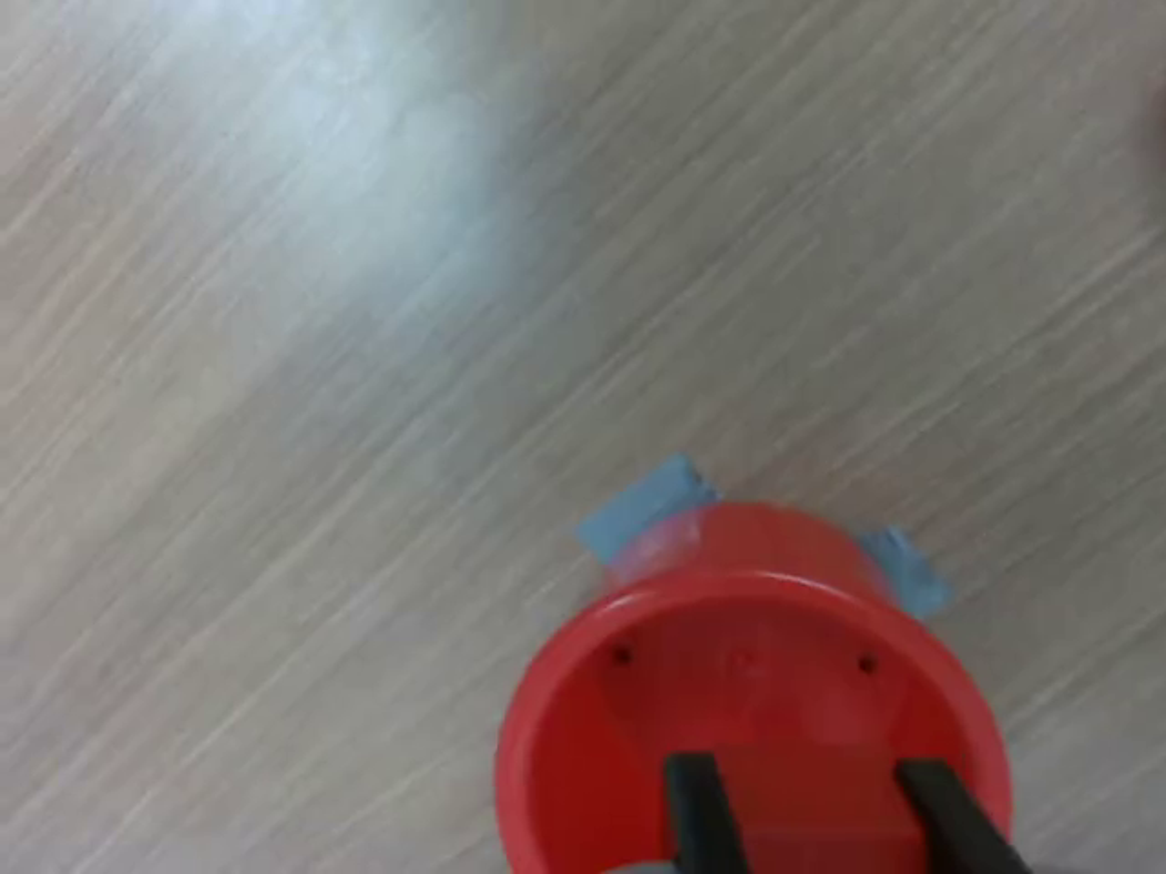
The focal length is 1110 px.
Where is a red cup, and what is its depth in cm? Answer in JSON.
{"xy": [549, 711], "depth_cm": 21.6}
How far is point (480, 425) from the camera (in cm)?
27.7
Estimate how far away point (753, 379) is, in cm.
26.5
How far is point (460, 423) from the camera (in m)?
0.277
